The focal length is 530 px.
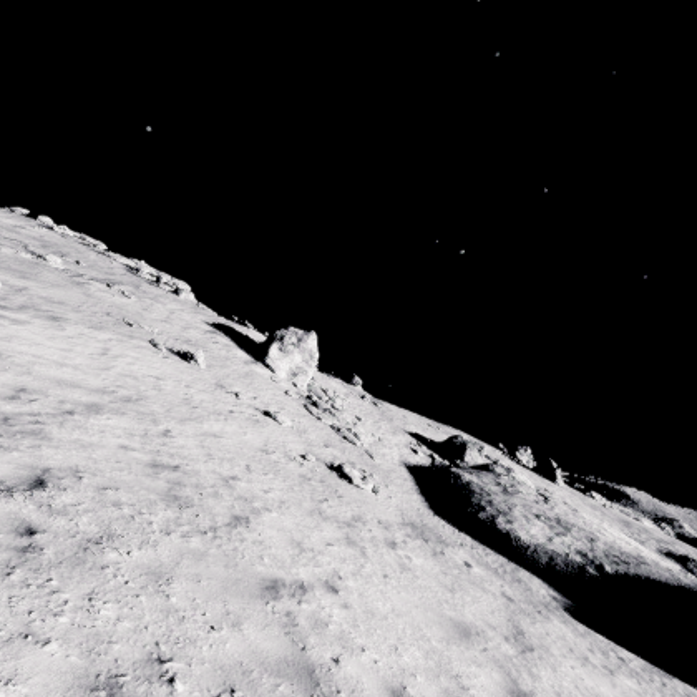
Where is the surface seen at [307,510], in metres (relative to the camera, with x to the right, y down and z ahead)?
(-0.87, 3.55, 12.07)

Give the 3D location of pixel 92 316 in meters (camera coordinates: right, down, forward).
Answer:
(-9.73, -1.28, 20.64)

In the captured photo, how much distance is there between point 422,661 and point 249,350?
24.8 metres

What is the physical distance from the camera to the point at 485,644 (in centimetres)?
898

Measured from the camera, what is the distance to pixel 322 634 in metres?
6.28

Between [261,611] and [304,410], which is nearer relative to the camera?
[261,611]

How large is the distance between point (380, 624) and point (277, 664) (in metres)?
2.69

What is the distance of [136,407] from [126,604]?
9056mm

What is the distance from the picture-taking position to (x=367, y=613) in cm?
767

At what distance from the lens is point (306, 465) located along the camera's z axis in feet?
55.4

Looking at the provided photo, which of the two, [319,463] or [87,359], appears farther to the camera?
[319,463]

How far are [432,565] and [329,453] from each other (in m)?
8.06

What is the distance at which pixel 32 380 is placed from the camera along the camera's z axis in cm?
1148

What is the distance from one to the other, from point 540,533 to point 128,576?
18951mm

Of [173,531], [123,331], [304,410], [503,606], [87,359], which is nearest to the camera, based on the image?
[173,531]

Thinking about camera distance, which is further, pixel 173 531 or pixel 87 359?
pixel 87 359

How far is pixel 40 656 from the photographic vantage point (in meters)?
3.91

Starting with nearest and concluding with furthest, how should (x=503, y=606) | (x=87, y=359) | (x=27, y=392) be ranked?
(x=27, y=392)
(x=503, y=606)
(x=87, y=359)

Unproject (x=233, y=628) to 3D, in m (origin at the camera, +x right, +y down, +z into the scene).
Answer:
(-1.11, 2.73, 5.45)

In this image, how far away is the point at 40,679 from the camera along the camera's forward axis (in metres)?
3.70

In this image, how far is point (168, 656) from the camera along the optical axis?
14.9 feet

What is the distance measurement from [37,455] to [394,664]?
18.0 feet

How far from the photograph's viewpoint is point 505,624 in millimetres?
10942
